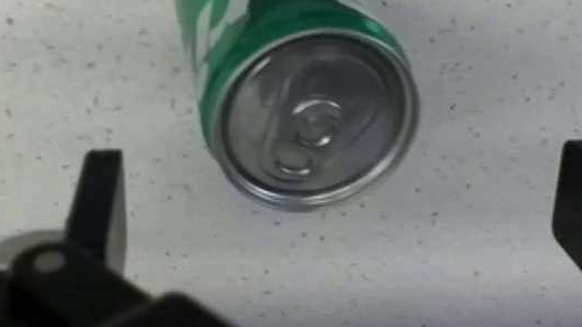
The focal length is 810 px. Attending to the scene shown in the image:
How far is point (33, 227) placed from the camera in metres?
0.329

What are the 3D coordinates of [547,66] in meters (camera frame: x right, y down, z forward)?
(0.102, -0.040, 0.340)

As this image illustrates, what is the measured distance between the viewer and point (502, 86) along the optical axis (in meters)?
0.340

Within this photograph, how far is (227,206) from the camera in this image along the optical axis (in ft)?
1.130

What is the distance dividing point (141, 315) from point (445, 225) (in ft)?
0.958

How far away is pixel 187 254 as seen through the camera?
35.4 cm

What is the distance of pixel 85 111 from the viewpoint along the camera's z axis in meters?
0.306

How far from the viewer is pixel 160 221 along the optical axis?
0.341 meters

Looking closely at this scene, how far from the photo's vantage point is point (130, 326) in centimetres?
9.3

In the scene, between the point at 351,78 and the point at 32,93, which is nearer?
the point at 351,78

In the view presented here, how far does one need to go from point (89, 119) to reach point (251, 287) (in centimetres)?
11.4

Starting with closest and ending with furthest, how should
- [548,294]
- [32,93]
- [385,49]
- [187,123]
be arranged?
[385,49], [32,93], [187,123], [548,294]

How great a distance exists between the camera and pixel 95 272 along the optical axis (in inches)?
4.28

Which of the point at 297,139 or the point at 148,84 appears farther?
the point at 148,84

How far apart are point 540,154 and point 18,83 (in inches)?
8.70

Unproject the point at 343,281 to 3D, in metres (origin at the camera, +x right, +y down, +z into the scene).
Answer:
(0.023, 0.053, 0.381)

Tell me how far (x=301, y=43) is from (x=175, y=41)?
0.112 m

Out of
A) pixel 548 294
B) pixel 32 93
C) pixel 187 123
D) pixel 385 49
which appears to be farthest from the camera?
pixel 548 294

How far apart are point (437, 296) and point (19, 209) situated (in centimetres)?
19.8

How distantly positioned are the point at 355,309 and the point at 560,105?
0.130 meters

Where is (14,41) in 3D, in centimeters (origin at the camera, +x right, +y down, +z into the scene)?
(-10.1, -4.5, 28.4)

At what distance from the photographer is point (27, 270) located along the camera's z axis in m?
0.109

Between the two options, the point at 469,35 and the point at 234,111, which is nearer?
the point at 234,111
